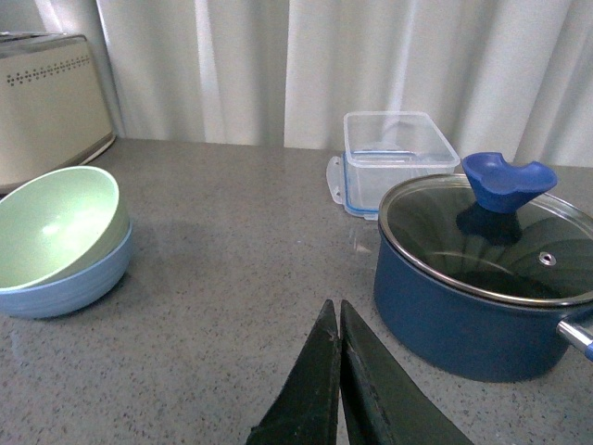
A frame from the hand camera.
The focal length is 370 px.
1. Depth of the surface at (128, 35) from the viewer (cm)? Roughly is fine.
59 cm, roughly.
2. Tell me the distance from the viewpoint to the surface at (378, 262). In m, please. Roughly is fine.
0.31 m from the camera.
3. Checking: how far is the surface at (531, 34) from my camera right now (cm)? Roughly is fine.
I'd estimate 50 cm.
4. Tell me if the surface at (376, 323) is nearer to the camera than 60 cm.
Yes
